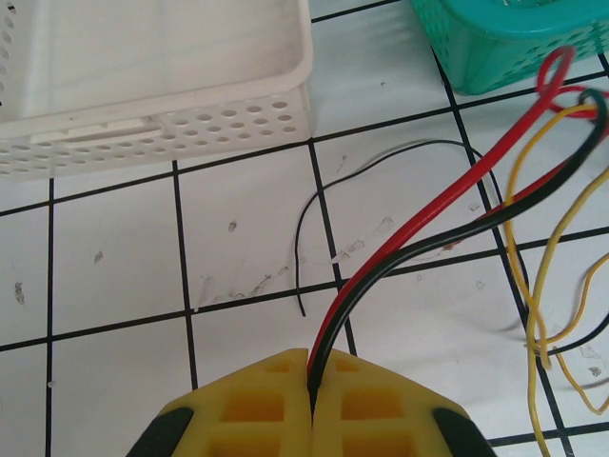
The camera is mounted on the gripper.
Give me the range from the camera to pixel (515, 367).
20.8 cm
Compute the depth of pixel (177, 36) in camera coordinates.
29.8 cm
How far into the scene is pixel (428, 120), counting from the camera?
25.2 cm
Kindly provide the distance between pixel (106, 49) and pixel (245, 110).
18.0 cm
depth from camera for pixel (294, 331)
23.1 cm
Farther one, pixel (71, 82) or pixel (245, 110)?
pixel (71, 82)
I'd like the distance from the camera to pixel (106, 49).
30.6 cm
